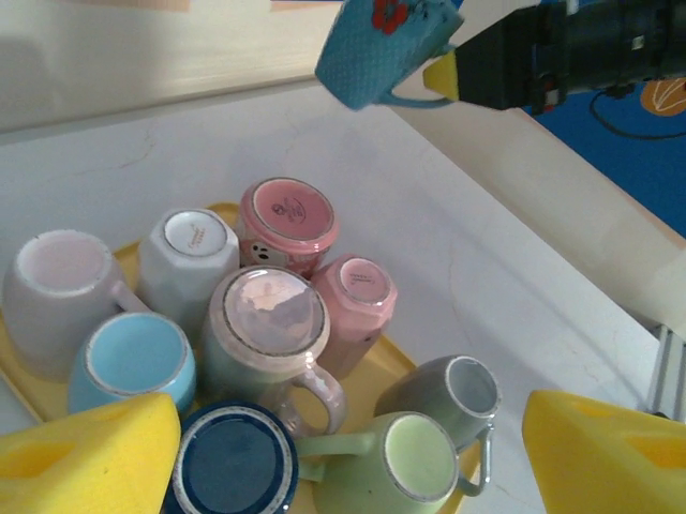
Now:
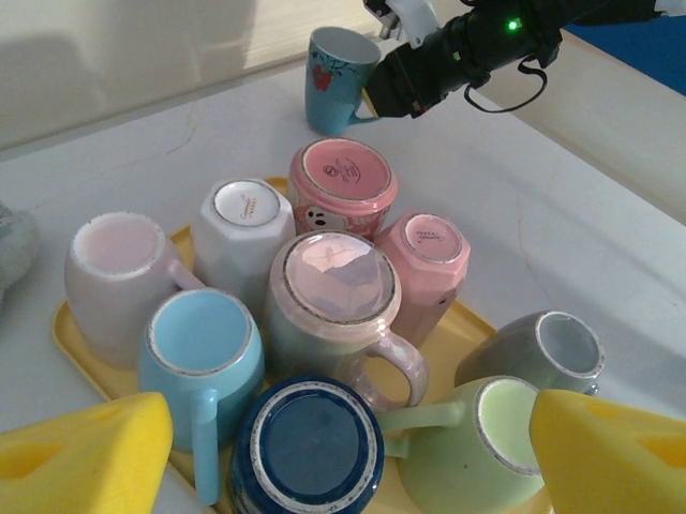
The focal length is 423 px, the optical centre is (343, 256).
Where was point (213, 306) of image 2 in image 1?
[152, 330]
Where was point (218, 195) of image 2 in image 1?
[168, 223]
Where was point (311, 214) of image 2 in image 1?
[255, 248]
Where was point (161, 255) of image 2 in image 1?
[106, 276]
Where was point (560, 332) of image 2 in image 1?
[465, 375]
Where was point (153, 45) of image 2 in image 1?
[119, 59]
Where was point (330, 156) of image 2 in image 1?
[279, 195]
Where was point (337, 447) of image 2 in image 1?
[255, 469]
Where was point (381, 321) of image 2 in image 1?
[309, 355]
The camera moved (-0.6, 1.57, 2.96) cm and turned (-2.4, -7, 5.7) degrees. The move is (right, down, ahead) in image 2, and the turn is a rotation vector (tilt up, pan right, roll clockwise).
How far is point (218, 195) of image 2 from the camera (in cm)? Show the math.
In image 1: (168, 223)
Lens distortion: small
Corrected for the turn = (168, 223) rotated by (2.4, 7, -5.7) degrees = (222, 221)
Shift in y = 221 - 195 = 26 px
Pixels from centre = 221 - 256 = -35 px
Depth = (focal length × move down - pixels from centre × move ahead) / shift = (423 × 1.57 - (-35) × 2.96) / 26 = (664.11 - (-103.6)) / 26 = 767.71 / 26 = 29.5 cm
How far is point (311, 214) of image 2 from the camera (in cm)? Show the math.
In image 1: (255, 248)
Lens distortion: small
Corrected for the turn = (255, 248) rotated by (2.4, 7, -5.7) degrees = (306, 237)
Shift in y = 237 - 214 = 23 px
Pixels from centre = 237 - 256 = -19 px
Depth = (focal length × move down - pixels from centre × move ahead) / shift = (423 × 1.57 - (-19) × 2.96) / 23 = (664.11 - (-56.24)) / 23 = 720.35 / 23 = 31.3 cm
